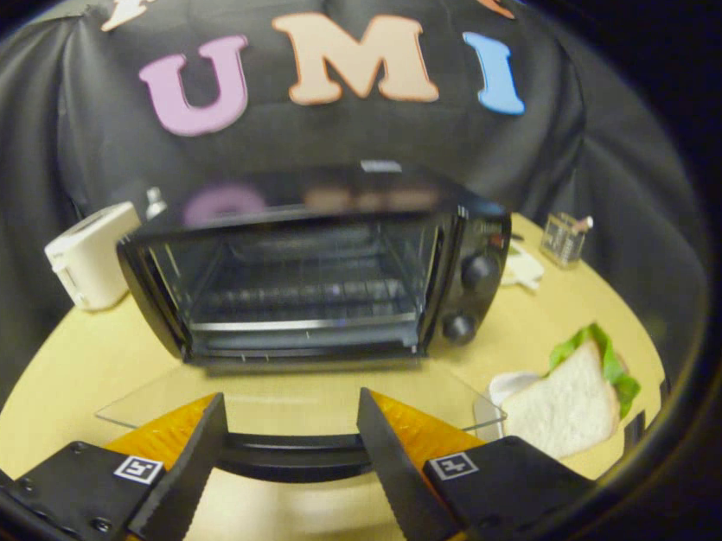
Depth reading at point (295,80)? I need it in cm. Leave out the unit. 50.1
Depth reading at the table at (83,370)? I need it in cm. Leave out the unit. 23.2
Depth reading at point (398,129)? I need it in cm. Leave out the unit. 61.1
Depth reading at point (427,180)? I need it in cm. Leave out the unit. 29.8
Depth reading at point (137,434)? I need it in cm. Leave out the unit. 6.7
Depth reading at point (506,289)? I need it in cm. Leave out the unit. 45.0
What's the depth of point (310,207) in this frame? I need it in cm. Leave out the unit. 21.3
